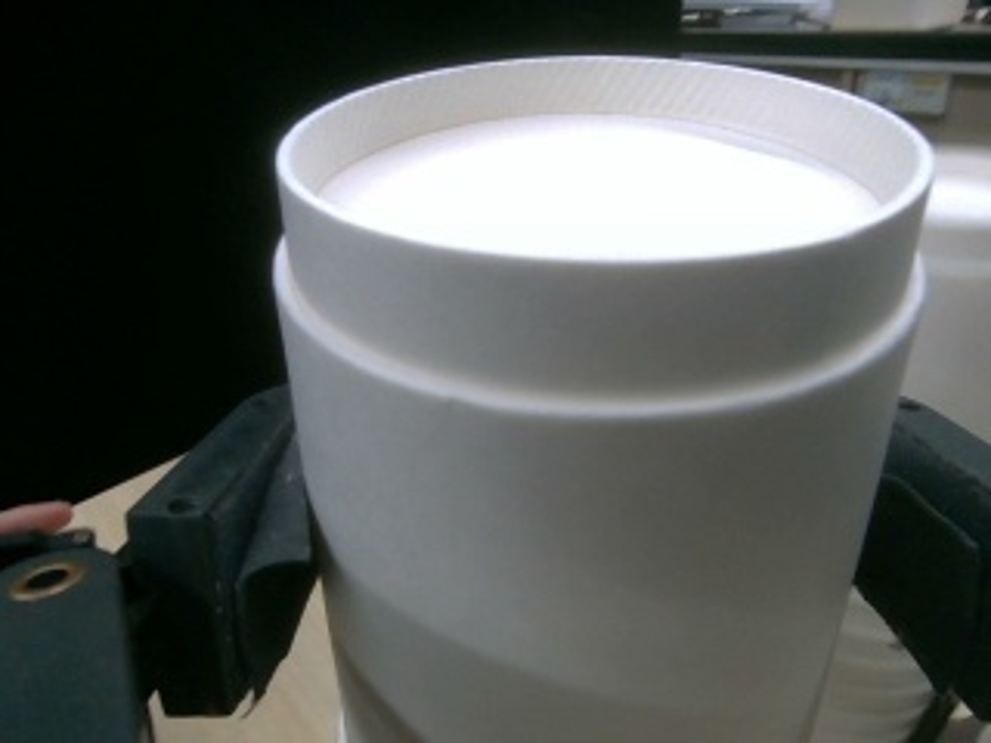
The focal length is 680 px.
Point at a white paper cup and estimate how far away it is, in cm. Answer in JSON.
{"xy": [596, 416], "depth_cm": 4.8}
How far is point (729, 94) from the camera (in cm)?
8.4
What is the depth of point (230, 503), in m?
0.068
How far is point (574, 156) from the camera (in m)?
0.080
